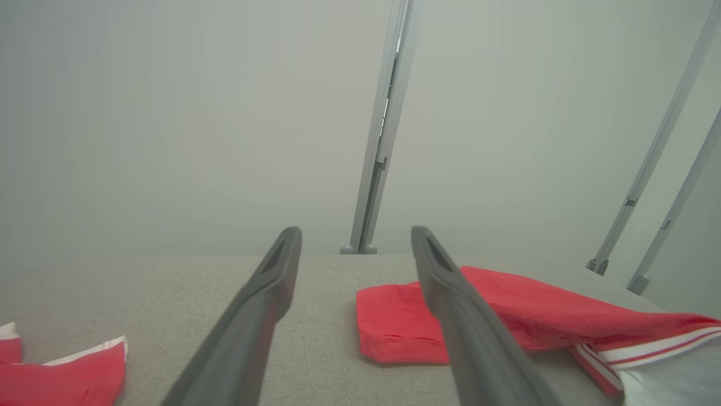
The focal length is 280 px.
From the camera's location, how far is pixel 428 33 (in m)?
0.667

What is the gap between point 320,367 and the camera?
0.250 m

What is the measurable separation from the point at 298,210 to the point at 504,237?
26.61 inches

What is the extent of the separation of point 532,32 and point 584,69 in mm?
220

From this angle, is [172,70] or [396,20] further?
[396,20]

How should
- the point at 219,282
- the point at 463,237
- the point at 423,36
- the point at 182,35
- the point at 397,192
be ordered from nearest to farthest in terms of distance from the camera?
the point at 219,282 < the point at 182,35 < the point at 423,36 < the point at 397,192 < the point at 463,237

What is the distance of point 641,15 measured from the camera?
2.503 ft

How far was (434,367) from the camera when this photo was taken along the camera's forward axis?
269 mm

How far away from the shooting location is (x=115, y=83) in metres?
0.514

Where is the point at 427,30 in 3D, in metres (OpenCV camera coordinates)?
(0.164, -0.399, 0.664)

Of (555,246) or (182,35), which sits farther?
(555,246)

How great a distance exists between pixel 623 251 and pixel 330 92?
1215mm

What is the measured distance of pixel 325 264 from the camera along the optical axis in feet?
1.444

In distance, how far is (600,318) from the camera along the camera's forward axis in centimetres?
27.1

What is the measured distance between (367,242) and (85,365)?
651 mm

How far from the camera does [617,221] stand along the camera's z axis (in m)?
1.005

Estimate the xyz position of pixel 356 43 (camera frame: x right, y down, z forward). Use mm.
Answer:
(-6, -345, 628)

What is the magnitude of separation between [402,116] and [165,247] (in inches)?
26.04

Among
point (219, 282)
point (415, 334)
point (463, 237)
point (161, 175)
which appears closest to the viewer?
point (415, 334)

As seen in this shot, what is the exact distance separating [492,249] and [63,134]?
3.743 feet

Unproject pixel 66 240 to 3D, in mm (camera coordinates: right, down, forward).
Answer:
(-648, 100, 586)

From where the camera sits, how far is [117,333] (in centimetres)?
25.1

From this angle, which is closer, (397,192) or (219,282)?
(219,282)
